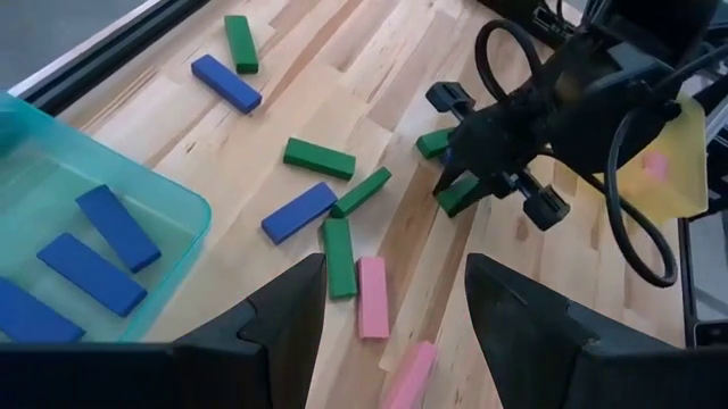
In image terms, the vertical direction the green block at 367,188 must move to reach the blue block at 66,255 is down.
Moving the blue block at 66,255 over to the pink block at 372,272 requires a horizontal shift in the frame to the right.
In the photo, the blue block at 66,255 appears, relative to the green block at 367,188, more to the left.
The vertical direction in the picture that takes the green block at 367,188 to the pink block at 372,272 is down.
